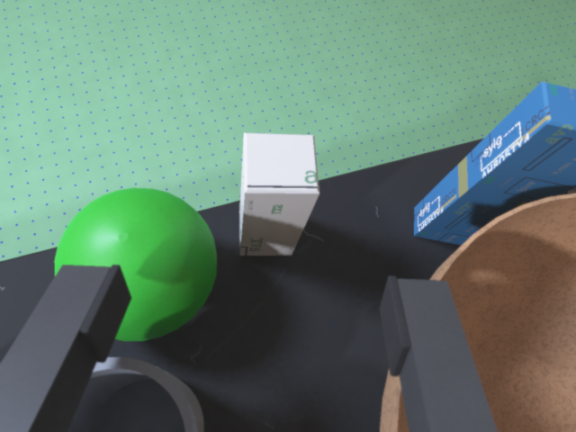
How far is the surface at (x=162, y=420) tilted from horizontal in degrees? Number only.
0

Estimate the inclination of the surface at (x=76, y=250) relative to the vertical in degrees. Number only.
54

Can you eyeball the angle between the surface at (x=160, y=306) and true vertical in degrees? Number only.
38

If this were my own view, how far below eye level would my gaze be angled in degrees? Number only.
66

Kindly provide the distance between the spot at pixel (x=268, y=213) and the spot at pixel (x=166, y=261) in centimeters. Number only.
3.8

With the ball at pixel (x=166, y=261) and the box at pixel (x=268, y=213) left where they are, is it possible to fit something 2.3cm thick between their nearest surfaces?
Nope.

